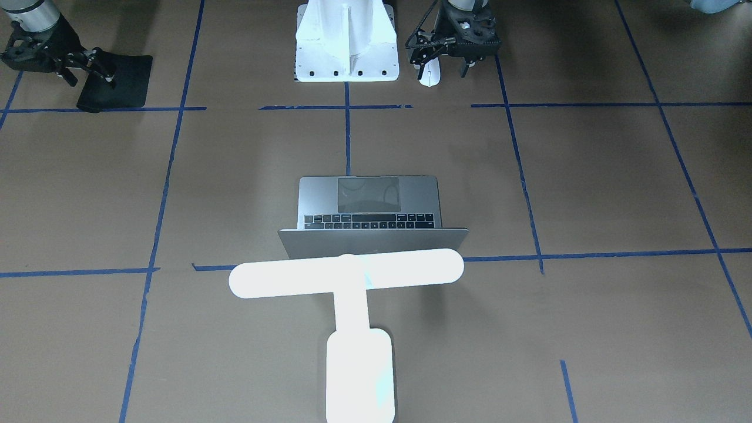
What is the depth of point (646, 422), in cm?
73.7
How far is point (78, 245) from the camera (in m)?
0.823
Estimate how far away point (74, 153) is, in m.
0.915
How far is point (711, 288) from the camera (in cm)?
84.9
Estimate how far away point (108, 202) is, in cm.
86.7
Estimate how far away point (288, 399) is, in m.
0.729
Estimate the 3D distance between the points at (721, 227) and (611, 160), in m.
0.273
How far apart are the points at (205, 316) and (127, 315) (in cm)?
14.9
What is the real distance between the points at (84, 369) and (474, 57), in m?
0.920
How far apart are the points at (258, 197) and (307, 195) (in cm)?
10.9
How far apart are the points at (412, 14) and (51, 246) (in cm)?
102.7
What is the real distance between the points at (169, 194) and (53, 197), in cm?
24.2
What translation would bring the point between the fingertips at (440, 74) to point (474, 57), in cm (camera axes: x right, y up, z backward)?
5.9, 2.0, 3.7
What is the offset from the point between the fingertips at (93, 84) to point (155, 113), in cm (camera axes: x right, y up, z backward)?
10.9, -5.0, -5.5
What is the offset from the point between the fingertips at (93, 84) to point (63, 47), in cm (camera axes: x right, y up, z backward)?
2.9, 3.3, 12.6
